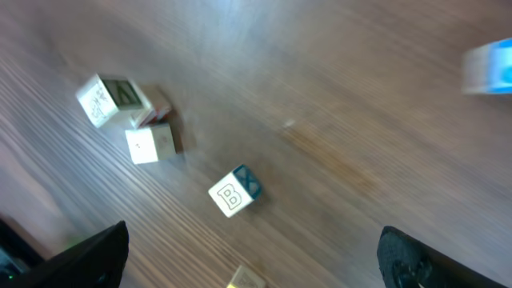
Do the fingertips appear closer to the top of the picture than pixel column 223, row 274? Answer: Yes
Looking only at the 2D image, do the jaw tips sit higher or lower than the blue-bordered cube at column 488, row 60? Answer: Lower
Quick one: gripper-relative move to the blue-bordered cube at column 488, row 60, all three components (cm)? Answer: 13.8 cm right, 5.3 cm up, 8.7 cm forward
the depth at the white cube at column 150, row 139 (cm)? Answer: 23.3 cm
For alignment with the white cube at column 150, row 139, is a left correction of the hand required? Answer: Yes
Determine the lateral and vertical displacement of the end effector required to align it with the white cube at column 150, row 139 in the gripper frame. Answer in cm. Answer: 9.4 cm left, 2.3 cm down
